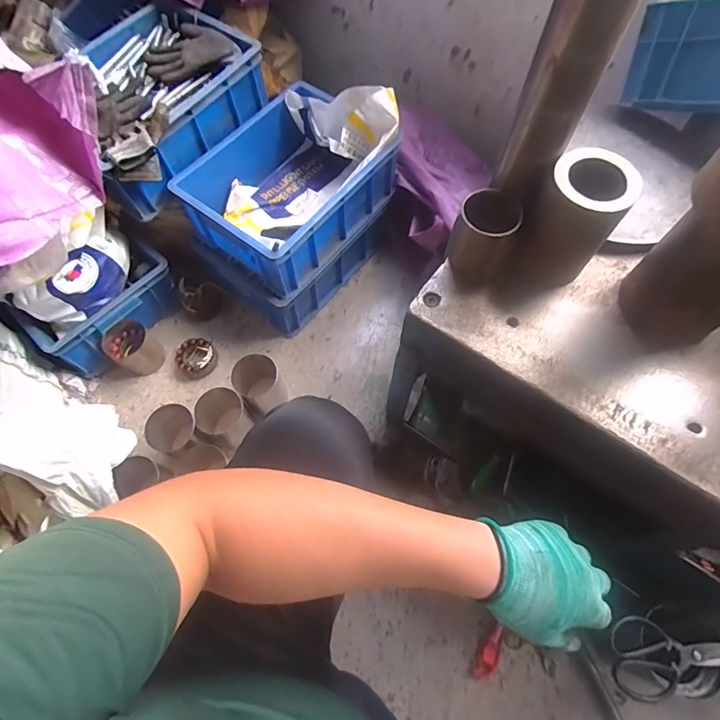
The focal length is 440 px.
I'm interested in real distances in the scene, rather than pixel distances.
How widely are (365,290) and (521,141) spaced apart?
0.65m

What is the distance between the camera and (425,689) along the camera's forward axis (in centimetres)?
75.4

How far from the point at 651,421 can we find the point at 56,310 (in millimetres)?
1015

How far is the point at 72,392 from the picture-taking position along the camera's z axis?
3.152ft

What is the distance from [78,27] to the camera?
1079mm

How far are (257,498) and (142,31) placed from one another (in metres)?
1.04

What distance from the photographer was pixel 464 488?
2.667ft

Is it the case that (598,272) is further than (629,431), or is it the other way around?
(598,272)

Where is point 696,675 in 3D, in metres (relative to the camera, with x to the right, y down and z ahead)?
(0.488, 0.459, 0.632)

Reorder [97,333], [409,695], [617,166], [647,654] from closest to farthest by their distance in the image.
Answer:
[617,166] < [647,654] < [409,695] < [97,333]

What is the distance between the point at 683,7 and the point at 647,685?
911 mm

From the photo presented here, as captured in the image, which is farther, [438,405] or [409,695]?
[438,405]

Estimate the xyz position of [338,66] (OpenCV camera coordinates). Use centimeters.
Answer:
(-6.2, -84.0, 124.3)

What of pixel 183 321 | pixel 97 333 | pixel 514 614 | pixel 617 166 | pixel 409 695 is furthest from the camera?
pixel 183 321

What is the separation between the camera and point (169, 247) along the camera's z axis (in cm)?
94.4

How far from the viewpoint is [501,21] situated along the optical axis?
0.96 m

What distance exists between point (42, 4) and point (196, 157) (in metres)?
0.68

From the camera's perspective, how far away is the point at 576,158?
46.7 centimetres

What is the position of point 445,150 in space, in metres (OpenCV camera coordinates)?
(0.207, -0.508, 1.057)

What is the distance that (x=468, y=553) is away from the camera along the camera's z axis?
14.36 inches

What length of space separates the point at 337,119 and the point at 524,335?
0.67m

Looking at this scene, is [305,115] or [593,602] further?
[305,115]

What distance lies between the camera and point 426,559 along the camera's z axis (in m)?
0.36
